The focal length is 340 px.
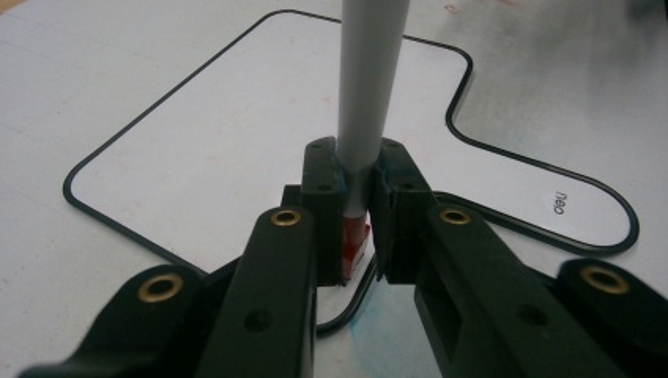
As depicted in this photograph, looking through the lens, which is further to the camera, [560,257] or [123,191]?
[123,191]

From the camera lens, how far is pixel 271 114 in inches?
7.74

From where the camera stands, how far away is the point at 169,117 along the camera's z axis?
198 millimetres

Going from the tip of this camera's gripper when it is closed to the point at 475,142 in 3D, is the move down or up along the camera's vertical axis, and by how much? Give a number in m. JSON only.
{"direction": "up", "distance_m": 0.020}

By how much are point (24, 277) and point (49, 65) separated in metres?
0.17

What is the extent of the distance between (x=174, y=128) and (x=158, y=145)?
14mm

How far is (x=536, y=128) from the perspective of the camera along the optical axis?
7.44 inches

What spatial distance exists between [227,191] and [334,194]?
9.7cm

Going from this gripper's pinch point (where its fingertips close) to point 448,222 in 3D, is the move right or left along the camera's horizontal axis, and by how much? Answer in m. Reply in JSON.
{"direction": "right", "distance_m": 0.021}

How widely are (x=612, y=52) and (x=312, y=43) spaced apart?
0.20m

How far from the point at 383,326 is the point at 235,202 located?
8.5cm

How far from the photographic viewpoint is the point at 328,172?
92mm

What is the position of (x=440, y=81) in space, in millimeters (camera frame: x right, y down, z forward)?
(66, -67, 211)

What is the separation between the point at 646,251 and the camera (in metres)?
0.14

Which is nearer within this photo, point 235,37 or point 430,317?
point 430,317

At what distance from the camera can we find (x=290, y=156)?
0.18 m

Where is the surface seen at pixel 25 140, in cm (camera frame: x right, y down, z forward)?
(-17.7, -2.8, 19.4)

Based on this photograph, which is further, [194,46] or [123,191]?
[194,46]

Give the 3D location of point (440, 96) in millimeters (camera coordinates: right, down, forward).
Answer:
(63, -55, 202)

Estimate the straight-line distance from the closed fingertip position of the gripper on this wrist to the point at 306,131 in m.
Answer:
0.09

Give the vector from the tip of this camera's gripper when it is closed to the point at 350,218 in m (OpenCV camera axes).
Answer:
(0.000, 0.014, 0.002)

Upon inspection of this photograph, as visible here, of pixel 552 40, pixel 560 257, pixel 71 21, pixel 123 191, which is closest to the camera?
pixel 560 257

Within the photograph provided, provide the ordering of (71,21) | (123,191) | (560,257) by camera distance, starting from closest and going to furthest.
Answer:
(560,257)
(123,191)
(71,21)

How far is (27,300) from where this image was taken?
13.7 centimetres

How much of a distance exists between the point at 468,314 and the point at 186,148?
166 mm

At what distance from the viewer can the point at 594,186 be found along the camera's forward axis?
16.0 cm

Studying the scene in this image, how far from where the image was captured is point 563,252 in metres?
0.14
